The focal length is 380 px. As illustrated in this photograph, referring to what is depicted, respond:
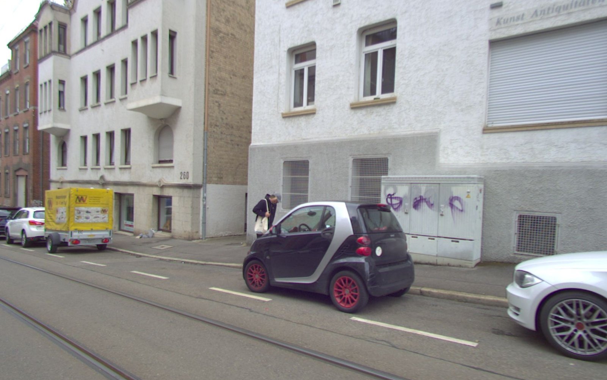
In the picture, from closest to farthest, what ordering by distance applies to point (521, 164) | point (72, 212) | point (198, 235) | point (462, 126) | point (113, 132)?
point (521, 164) < point (462, 126) < point (72, 212) < point (198, 235) < point (113, 132)

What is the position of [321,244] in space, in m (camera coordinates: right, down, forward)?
(0.26, 0.75, 5.38)

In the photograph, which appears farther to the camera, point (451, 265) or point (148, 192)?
point (148, 192)

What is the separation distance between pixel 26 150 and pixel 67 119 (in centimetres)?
941

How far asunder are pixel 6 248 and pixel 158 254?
25.5ft

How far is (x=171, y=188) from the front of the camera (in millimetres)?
15047

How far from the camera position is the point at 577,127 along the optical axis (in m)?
6.84

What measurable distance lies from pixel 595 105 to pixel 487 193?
7.30 feet

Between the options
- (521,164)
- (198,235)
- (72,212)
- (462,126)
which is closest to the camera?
(521,164)

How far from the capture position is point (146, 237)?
1603cm

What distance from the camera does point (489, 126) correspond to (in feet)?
25.1

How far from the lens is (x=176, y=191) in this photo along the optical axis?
48.8 feet

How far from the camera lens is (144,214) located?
54.0 feet

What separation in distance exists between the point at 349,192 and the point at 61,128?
19.8 metres

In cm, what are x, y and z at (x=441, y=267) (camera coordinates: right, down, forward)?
(275, 151, 759)

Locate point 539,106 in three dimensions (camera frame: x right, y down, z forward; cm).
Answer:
(443, -152, 729)

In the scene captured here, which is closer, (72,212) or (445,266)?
(445,266)

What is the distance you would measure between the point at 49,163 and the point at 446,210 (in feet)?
96.4

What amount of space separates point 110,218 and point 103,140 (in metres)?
7.89

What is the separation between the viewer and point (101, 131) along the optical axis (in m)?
19.4

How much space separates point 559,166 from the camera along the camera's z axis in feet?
22.8

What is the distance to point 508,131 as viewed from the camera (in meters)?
7.49

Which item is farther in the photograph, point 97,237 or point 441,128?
point 97,237
